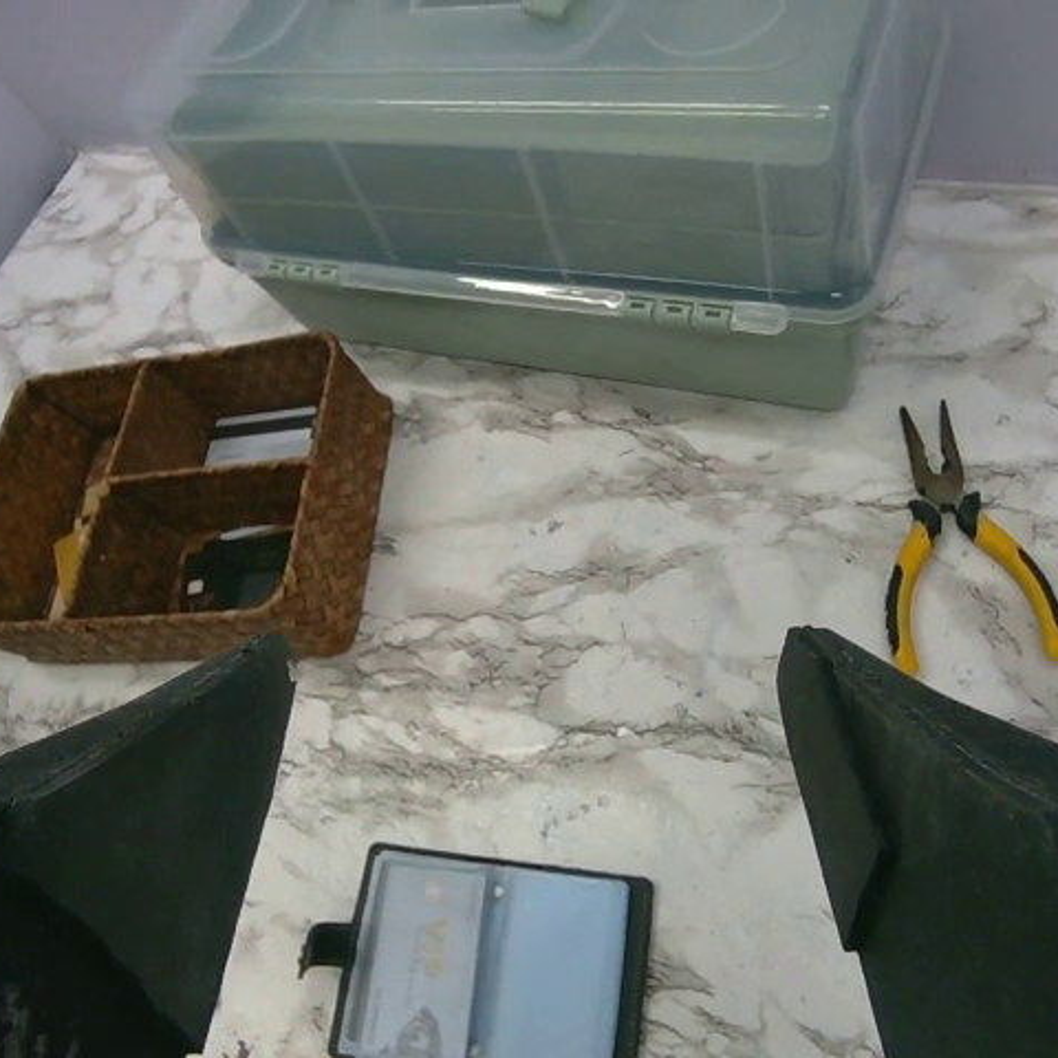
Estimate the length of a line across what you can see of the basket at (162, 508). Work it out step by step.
Actual span ~ 20.3 cm
Edge pixels: (157, 360), (166, 659)
Span in the image = sqrt((166 - 157)**2 + (659 - 360)**2) = 299 px
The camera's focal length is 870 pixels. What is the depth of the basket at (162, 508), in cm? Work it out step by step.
Depth = focal length * actual span / span in the image = 870 * 20.3 / 299 = 59.1 cm
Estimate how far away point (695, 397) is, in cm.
54.2
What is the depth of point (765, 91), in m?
0.345
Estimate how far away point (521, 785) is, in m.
0.467
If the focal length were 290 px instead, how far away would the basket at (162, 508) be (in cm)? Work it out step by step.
Depth = focal length * actual span / span in the image = 290 * 20.3 / 299 = 19.7 cm
